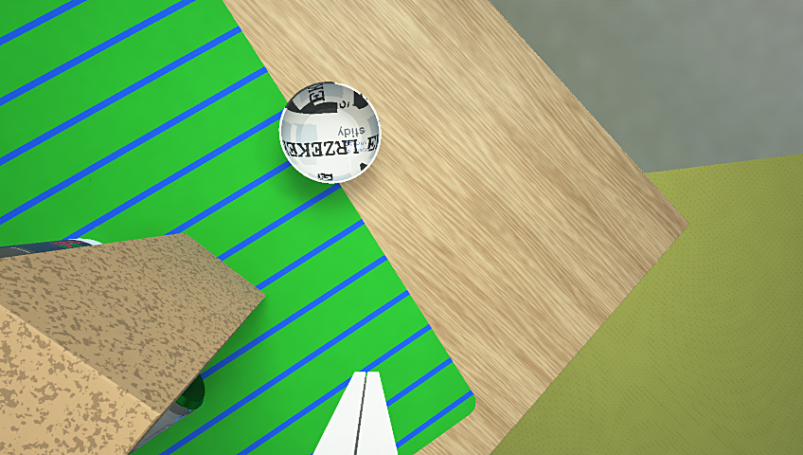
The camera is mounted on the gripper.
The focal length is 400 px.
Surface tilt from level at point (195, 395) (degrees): 90 degrees
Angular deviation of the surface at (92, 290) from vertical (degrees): 0 degrees
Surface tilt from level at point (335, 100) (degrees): 48 degrees
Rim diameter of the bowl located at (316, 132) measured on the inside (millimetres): 85 mm
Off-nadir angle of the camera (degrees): 9 degrees
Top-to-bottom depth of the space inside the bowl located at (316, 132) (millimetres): 27 mm
